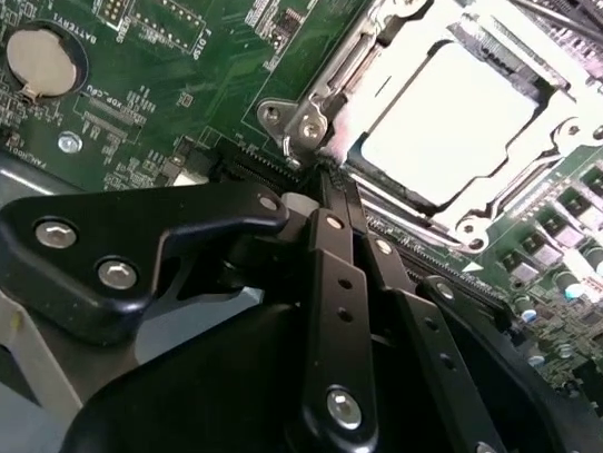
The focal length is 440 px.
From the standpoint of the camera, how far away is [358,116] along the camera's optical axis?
13.7 cm

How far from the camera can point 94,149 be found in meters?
0.15

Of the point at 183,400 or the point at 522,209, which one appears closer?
the point at 183,400

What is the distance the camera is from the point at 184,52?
0.437 feet

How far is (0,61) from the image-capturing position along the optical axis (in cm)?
13.4

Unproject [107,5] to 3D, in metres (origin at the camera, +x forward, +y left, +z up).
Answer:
(0.125, 0.057, 0.064)

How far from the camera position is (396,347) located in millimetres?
93

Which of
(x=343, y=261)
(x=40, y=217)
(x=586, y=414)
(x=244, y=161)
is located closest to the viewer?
(x=40, y=217)

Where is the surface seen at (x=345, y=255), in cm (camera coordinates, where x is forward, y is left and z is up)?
(11.0, -1.1, -0.7)

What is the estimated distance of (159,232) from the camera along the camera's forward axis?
0.09 meters

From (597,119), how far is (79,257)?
15.6 centimetres

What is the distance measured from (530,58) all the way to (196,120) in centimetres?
10.5

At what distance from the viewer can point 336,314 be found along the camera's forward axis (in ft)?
0.28

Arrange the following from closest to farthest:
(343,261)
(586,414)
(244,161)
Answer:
(343,261)
(244,161)
(586,414)

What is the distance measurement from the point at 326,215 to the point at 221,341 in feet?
0.19

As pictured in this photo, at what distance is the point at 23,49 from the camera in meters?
0.13

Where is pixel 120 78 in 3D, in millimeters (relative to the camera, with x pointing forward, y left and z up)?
(137, 57, 47)

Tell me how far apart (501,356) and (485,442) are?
3.6 cm

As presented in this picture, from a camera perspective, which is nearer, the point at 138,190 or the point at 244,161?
the point at 138,190

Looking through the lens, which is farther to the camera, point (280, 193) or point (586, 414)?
point (586, 414)

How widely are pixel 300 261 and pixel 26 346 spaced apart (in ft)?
0.19

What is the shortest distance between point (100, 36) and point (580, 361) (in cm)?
24.9

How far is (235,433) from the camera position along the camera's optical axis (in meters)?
0.06
